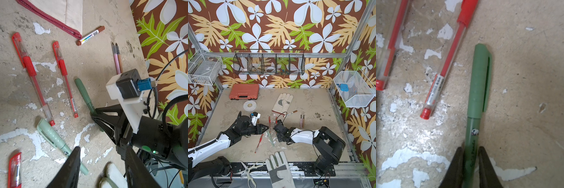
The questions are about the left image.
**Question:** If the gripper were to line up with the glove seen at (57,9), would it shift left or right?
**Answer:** Left

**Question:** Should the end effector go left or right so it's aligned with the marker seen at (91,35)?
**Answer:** Left

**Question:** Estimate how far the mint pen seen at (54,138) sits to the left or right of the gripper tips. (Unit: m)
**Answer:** 0.078 metres to the left

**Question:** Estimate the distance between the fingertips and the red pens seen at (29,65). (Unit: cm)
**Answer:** 16.3 centimetres

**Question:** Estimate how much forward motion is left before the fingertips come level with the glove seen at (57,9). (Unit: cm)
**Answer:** 21.1 centimetres

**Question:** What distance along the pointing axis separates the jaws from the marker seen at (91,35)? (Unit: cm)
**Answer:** 25.6 centimetres

